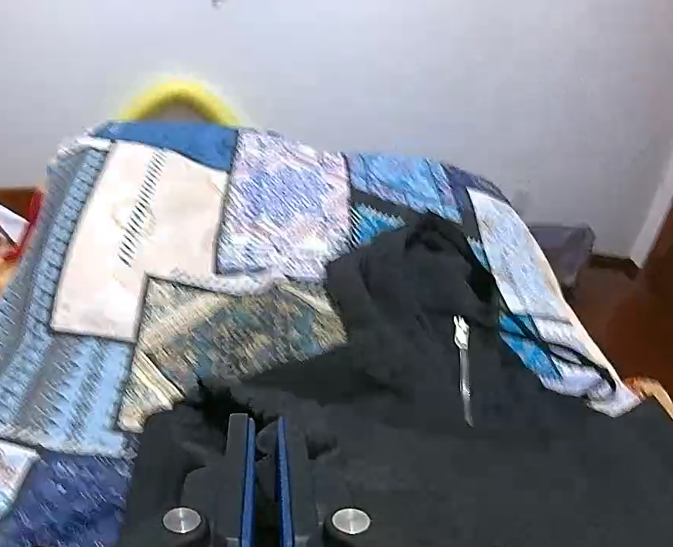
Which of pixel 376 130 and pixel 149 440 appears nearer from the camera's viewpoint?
pixel 149 440

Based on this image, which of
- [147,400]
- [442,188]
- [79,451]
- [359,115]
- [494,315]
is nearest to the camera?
[79,451]

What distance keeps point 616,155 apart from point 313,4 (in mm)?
1377

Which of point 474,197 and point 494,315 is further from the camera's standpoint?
point 474,197

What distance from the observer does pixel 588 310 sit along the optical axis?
1683mm

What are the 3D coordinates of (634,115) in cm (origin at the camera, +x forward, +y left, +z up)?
(162.3, -126.8, 67.2)

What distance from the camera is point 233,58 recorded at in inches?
48.90

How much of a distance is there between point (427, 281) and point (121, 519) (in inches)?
13.50

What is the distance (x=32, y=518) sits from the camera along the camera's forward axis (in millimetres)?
234

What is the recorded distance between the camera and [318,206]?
2.058ft

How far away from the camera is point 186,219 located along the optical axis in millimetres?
547

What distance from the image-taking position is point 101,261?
1.466 feet

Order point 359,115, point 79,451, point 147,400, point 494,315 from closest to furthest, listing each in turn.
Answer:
point 79,451, point 147,400, point 494,315, point 359,115

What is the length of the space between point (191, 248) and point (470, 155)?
131.1 centimetres

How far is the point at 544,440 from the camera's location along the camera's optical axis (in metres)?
0.364

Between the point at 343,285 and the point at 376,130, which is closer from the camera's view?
the point at 343,285

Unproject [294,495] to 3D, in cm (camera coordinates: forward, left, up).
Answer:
(8.6, 0.7, -4.4)

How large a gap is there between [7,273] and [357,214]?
1.525 feet

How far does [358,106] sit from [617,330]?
1.281 meters

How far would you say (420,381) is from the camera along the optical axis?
37.1cm

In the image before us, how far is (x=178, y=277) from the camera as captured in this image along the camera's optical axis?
484 mm

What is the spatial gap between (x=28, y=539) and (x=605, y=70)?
201.6 centimetres

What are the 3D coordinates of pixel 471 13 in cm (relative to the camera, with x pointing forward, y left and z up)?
(129.4, -44.8, 81.8)
